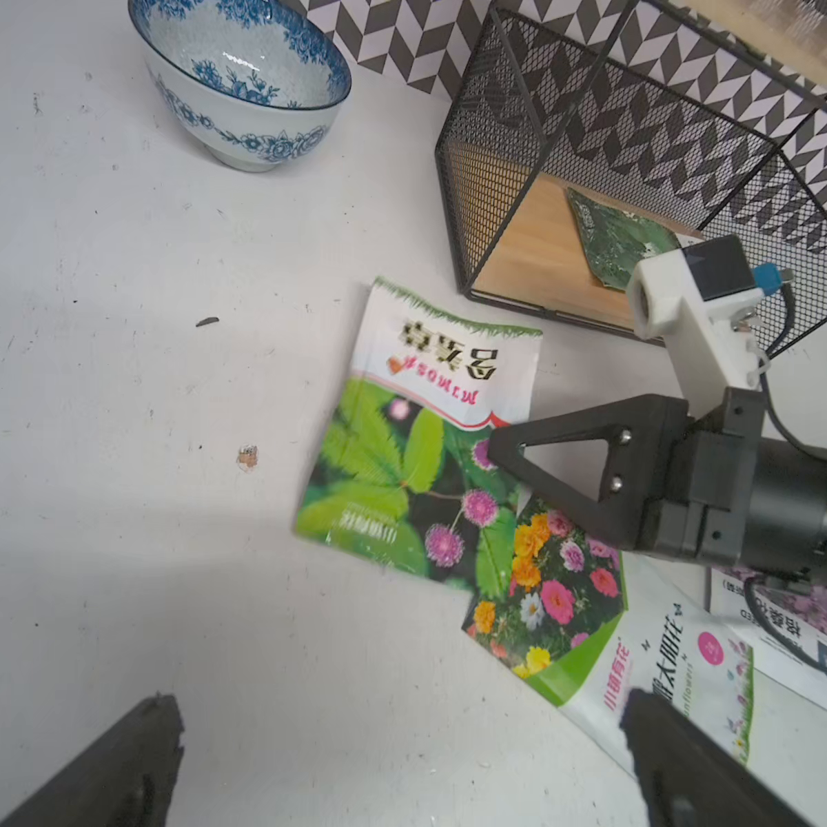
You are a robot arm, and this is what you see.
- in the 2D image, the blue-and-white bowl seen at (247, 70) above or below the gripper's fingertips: above
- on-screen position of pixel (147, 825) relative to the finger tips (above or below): below
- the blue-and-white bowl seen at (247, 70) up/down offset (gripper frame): 14.9cm up
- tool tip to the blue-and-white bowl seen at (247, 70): 35.3cm
